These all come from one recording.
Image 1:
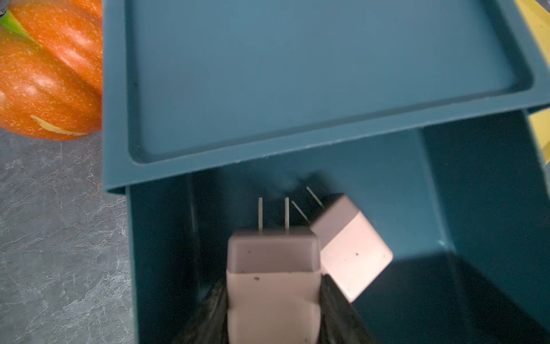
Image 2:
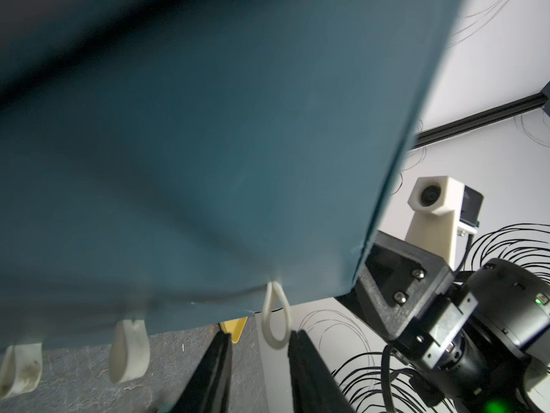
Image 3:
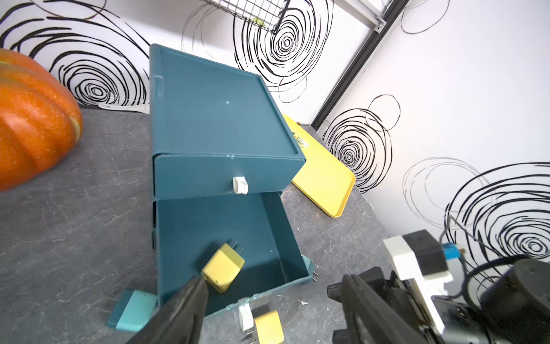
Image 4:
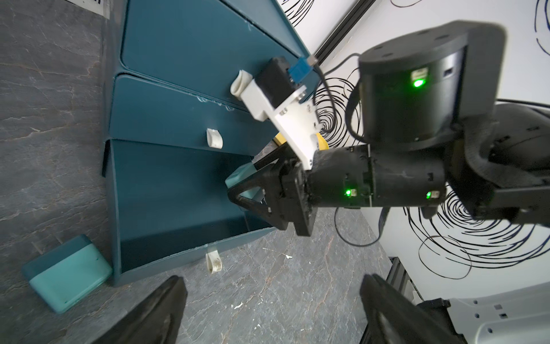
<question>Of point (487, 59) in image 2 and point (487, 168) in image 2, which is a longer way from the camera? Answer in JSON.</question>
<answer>{"estimate": "point (487, 168) in image 2"}</answer>
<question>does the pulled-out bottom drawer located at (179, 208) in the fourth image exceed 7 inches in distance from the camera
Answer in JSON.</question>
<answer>{"estimate": true}</answer>
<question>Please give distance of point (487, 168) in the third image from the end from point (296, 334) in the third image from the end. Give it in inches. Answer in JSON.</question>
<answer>{"estimate_in": 34.5}</answer>
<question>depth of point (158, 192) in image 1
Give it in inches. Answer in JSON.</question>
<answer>{"estimate_in": 3.9}</answer>
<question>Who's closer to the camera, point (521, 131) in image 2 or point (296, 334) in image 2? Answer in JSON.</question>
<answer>{"estimate": "point (296, 334) in image 2"}</answer>
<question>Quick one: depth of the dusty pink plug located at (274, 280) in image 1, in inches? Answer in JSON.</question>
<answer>{"estimate_in": 3.0}</answer>
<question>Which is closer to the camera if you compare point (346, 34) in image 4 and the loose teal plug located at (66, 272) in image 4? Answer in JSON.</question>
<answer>{"estimate": "loose teal plug located at (66, 272) in image 4"}</answer>
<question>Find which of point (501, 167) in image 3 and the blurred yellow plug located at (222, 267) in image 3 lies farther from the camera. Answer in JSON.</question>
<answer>{"estimate": "point (501, 167) in image 3"}</answer>
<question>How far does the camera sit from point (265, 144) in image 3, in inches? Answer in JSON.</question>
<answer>{"estimate_in": 10.1}</answer>
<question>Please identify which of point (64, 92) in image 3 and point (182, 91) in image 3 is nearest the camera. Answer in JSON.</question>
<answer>{"estimate": "point (182, 91) in image 3"}</answer>
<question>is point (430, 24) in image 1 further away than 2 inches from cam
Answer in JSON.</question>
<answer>{"estimate": true}</answer>
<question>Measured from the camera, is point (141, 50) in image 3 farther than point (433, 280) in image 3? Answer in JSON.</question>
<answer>{"estimate": true}</answer>
